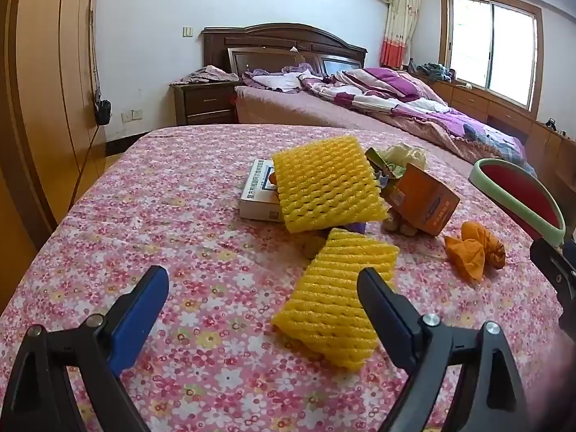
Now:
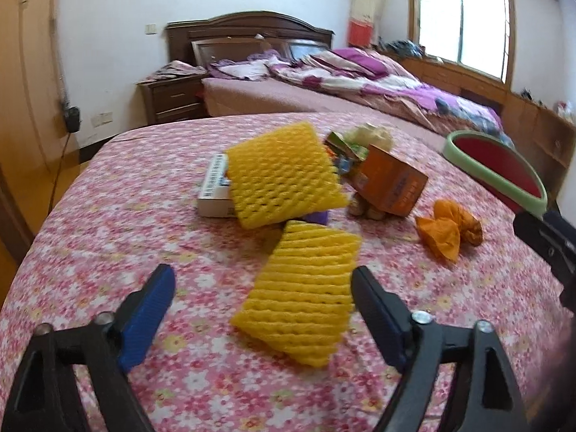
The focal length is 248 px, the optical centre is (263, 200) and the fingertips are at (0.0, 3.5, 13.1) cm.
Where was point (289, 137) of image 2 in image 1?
[335, 148]
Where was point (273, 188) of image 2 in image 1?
[319, 195]
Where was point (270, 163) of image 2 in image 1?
[317, 171]
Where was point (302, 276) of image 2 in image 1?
[344, 281]
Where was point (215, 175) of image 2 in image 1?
[257, 178]
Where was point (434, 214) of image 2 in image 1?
[461, 236]
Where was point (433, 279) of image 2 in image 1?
[458, 297]
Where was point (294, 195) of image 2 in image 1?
[339, 204]
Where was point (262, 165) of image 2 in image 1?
[309, 173]
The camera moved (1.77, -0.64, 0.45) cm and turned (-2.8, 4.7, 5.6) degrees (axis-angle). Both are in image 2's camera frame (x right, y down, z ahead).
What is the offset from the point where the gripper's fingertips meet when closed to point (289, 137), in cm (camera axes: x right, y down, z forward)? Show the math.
Same point in image 1: (335, 148)
Lens distortion: too large to triangulate
Depth ≈ 18.3 cm
Right of the camera = (x − centre x) × depth / focal length = (289 − 263) × 18.3 / 248 = 1.9 cm
Down from the camera = (y − centre y) × depth / focal length = (137 − 200) × 18.3 / 248 = -4.6 cm
From the fingertips = (right, down, depth) − fingertips = (1.9, -4.6, 18.3) − (0.0, 3.5, 13.1) = (1.9, -8.1, 5.2) cm
Is that point where the fingertips would close? no
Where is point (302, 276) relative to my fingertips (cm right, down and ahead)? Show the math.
Same point in image 1: (344, 281)
Lens distortion: too large to triangulate
Depth ≈ 12.9 cm
Right of the camera ≈ 2.1 cm
Down from the camera ≈ 4.2 cm
From the fingertips = (right, down, depth) − fingertips = (2.1, 4.2, 12.9) − (0.0, 3.5, 13.1) = (2.1, 0.7, -0.2) cm
Is that point where the fingertips would close? maybe
